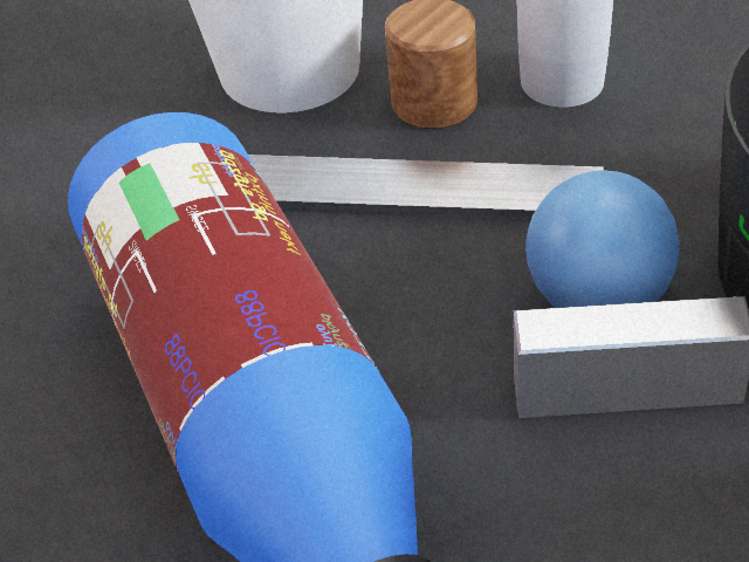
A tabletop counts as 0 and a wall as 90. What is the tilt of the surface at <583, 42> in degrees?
~89°
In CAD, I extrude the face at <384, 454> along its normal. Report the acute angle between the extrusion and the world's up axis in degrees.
~49°
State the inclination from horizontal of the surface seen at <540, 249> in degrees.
~69°
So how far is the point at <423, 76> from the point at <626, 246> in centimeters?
~11.0cm
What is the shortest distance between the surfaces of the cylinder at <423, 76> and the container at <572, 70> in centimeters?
~1.5cm
